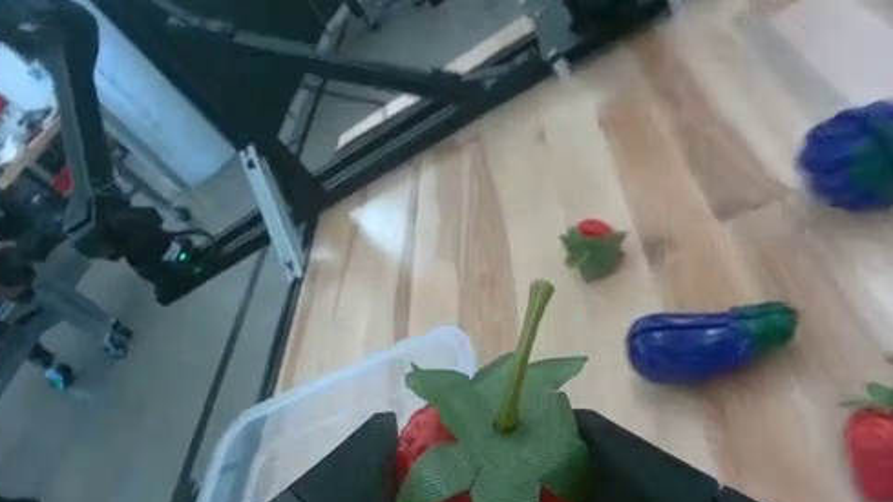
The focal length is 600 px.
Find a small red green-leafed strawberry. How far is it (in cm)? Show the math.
Position in the image: (594, 240)
Edge pixels: (574, 228), (614, 268)
Size in the image = sqrt((614 - 574)^2 + (268 - 228)^2) = 57 px
True size ≈ 3.5 cm
Distance = focal length * true size / size in the image = 600 * 3.5 / 57 = 36.8 cm
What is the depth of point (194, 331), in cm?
300.7
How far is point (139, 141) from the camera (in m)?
3.888
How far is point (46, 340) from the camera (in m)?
3.593
